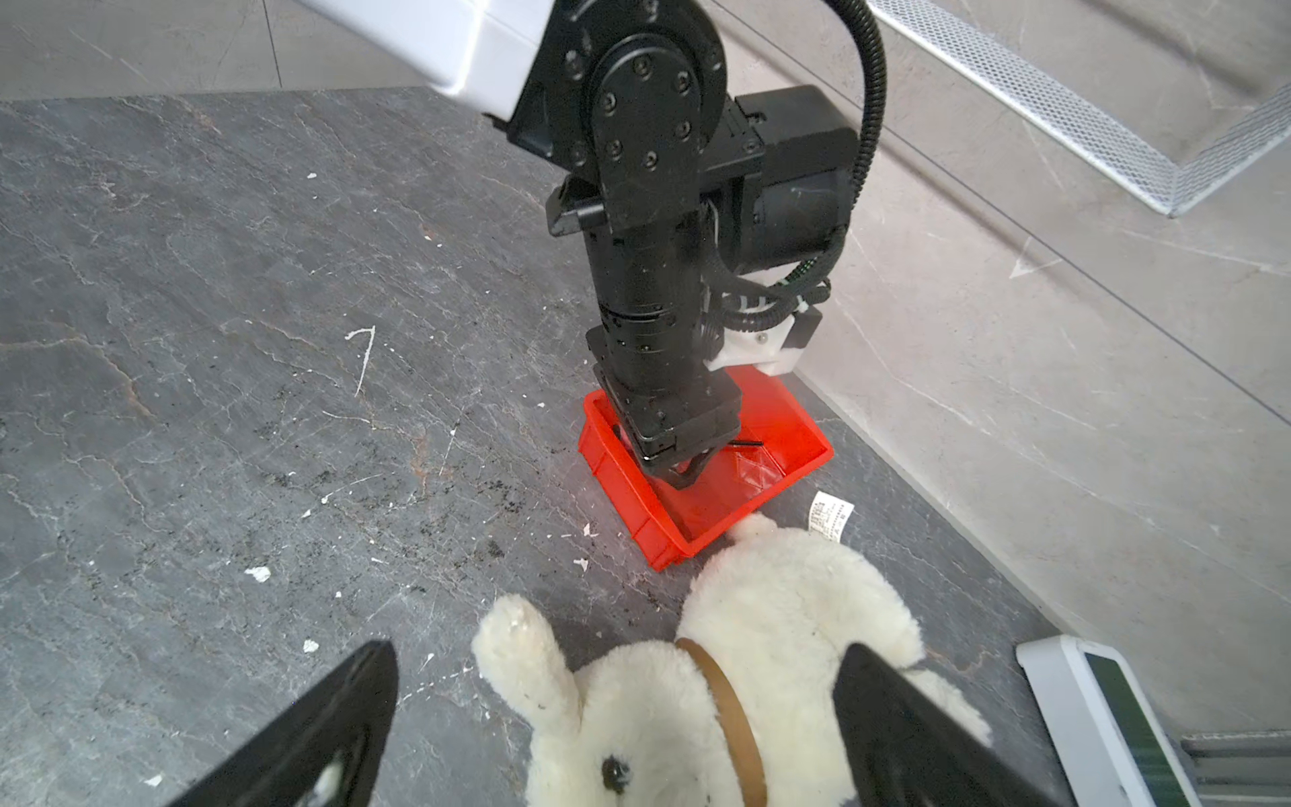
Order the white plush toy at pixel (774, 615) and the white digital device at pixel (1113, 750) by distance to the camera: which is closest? the white plush toy
